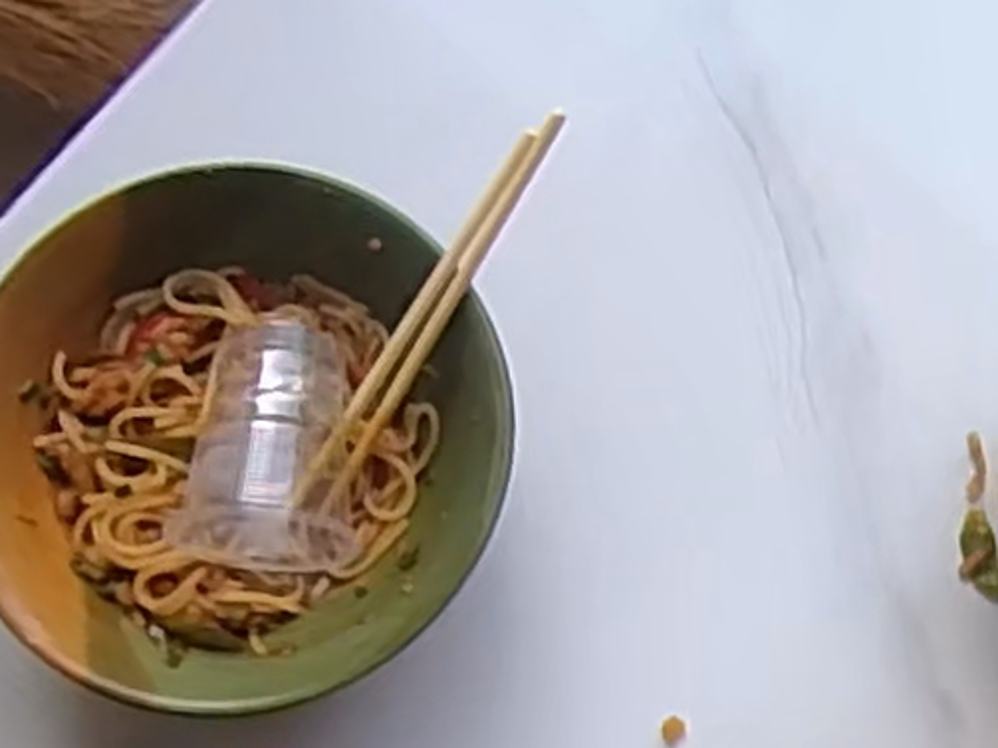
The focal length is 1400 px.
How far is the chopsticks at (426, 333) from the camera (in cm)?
50.1
